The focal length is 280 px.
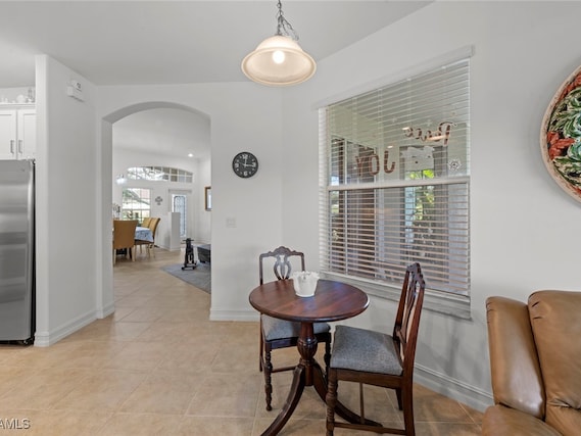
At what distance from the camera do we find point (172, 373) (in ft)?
7.07

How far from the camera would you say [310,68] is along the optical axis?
63.2 inches

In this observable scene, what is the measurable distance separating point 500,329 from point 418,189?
1155mm

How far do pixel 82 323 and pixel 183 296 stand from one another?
51.0 inches

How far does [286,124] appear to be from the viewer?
3.11m

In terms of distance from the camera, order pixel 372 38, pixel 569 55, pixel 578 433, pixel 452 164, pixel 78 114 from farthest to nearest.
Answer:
pixel 78 114 > pixel 372 38 > pixel 452 164 > pixel 569 55 > pixel 578 433

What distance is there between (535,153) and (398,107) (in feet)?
3.12

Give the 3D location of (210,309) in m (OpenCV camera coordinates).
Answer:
(-0.94, 1.08, 3.30)

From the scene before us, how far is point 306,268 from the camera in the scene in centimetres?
291

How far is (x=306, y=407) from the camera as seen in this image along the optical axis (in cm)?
179

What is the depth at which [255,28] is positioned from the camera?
2.26 meters

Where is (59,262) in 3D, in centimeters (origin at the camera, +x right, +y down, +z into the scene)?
(-227, 44, 273)

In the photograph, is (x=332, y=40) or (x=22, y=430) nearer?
(x=22, y=430)

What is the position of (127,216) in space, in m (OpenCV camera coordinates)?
(-4.95, -0.03, 8.46)

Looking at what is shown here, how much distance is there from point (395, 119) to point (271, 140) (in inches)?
55.2

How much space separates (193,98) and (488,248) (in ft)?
10.4

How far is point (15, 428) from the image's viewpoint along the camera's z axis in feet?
5.23

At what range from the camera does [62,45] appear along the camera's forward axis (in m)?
2.47

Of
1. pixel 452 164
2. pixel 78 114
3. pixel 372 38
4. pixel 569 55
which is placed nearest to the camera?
pixel 569 55

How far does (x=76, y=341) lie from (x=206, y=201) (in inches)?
285

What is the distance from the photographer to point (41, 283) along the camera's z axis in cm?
259

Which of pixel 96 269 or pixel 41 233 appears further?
pixel 96 269

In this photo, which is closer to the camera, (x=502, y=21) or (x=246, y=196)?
(x=502, y=21)
